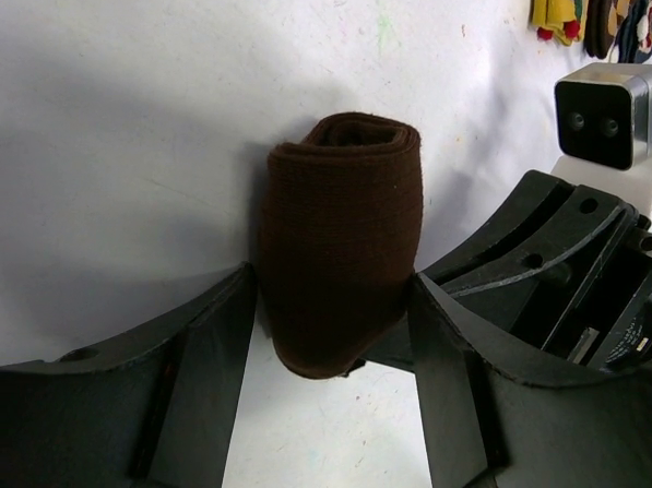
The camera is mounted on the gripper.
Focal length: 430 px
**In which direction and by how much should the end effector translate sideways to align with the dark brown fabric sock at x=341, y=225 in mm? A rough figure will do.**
4 mm to the right

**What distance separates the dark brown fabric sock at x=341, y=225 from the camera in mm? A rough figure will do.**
Approx. 128 mm

